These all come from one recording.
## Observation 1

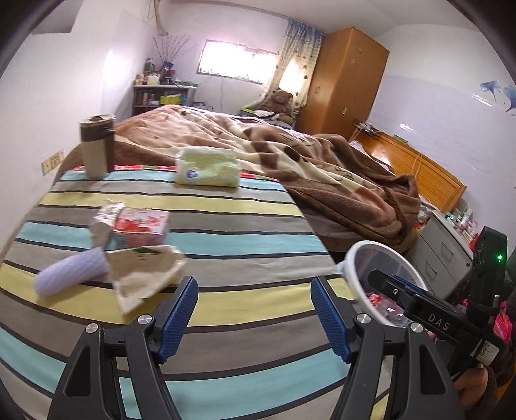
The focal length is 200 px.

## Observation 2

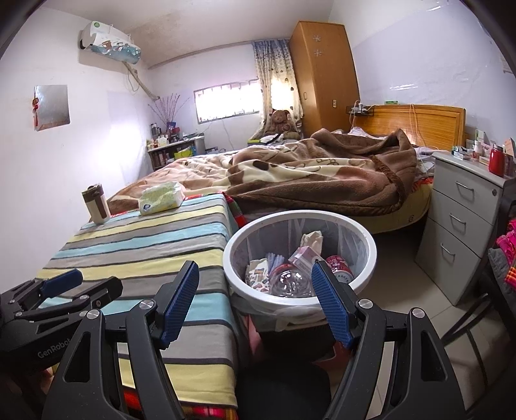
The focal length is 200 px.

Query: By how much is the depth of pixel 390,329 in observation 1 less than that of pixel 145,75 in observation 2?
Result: 201.4 cm
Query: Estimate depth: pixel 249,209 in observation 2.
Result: 65.9 cm
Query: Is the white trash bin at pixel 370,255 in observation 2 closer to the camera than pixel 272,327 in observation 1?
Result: no
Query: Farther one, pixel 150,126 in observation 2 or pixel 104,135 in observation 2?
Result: pixel 150,126 in observation 2
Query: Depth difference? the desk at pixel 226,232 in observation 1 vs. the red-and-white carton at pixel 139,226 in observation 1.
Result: 8.6 cm
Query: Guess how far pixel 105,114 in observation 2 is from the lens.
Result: 141.5 cm
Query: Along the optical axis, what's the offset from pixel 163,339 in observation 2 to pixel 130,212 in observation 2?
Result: 54.7 cm
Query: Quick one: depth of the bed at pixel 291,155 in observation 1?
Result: 79.2 cm
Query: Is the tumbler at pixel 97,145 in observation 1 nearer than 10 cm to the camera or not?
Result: no
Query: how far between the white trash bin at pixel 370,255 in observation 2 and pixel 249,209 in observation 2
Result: 46.3 cm
